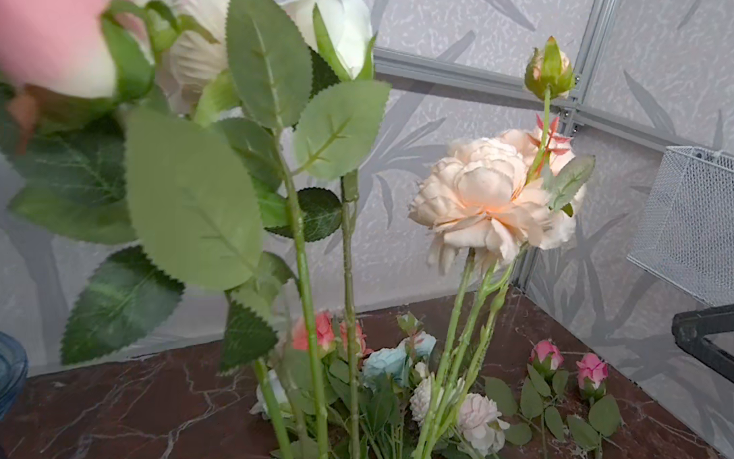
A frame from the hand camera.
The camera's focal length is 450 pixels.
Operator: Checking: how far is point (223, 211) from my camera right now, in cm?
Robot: 18.6 centimeters.
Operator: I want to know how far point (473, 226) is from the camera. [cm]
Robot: 22.5 centimeters.
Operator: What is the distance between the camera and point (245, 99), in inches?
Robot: 8.5 inches.
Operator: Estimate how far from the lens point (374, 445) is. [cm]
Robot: 51.3 centimeters.
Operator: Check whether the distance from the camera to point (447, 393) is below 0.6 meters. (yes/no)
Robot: Yes.
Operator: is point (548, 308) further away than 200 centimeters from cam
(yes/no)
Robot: No.
